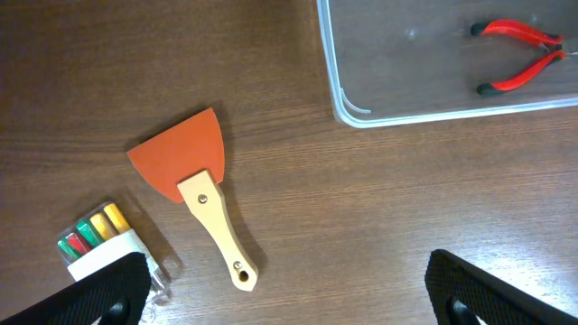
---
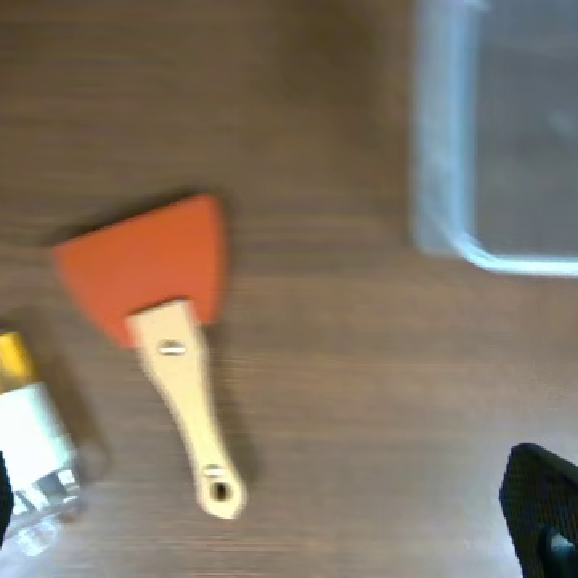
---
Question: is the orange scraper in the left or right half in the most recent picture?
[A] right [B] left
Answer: [B]

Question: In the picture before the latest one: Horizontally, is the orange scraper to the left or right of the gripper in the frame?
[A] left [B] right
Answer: [A]

